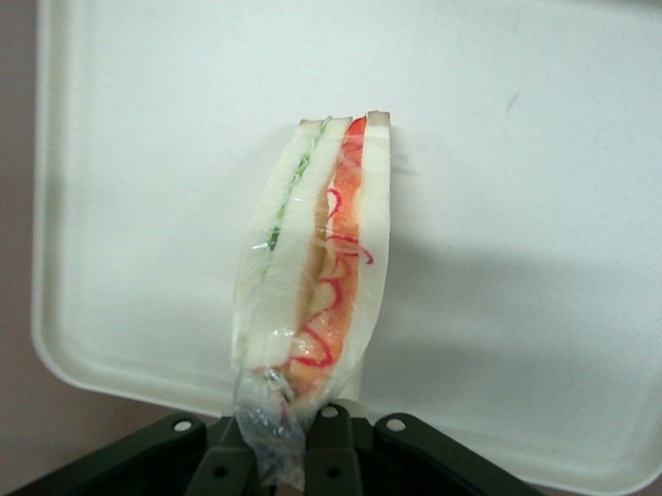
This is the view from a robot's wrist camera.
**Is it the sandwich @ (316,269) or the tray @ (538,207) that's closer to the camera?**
The sandwich.

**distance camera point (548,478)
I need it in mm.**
Approximately 249mm.

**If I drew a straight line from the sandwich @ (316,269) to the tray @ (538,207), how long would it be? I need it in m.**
Approximately 0.148m.

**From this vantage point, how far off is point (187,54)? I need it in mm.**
Approximately 210mm.

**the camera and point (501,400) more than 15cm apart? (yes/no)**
Yes.

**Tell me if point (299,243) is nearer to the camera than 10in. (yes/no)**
Yes.

